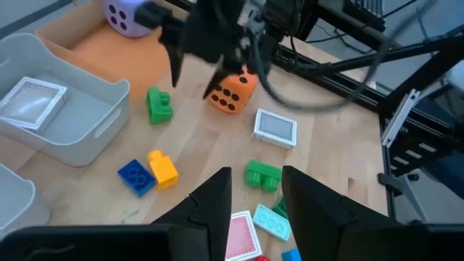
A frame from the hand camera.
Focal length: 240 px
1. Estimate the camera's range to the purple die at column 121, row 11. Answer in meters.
roughly 0.483 meters
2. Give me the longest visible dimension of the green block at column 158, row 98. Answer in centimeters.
roughly 6.8 centimeters
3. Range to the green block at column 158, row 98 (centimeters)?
roughly 42.5 centimeters
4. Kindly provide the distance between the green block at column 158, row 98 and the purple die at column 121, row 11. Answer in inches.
roughly 8.7 inches
